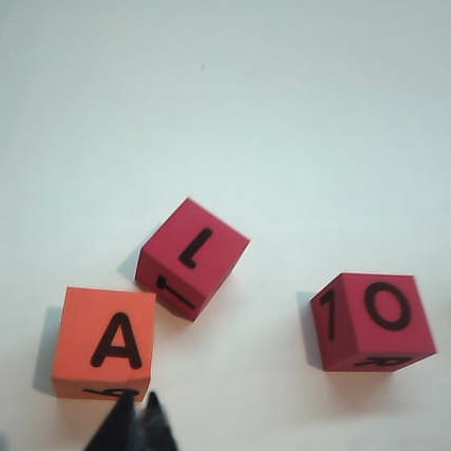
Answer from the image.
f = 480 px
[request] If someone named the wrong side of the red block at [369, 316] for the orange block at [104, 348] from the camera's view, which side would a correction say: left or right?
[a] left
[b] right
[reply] a
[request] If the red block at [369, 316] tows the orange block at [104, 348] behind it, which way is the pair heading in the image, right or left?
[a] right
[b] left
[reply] a
